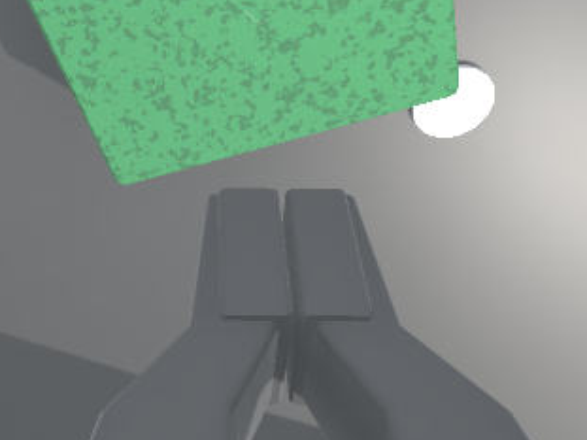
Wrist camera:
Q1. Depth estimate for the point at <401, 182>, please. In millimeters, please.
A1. It's about 225 mm away.

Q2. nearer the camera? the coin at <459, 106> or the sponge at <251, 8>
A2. The sponge sits closer.

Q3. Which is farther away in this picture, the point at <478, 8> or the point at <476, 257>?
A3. It would be the point at <476, 257>.

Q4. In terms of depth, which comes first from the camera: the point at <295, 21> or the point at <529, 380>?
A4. The point at <295, 21>.

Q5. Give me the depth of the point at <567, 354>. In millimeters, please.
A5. It's about 300 mm away.

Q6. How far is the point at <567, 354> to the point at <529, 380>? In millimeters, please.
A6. 20 mm

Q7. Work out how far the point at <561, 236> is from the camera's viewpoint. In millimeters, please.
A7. Its depth is about 253 mm.

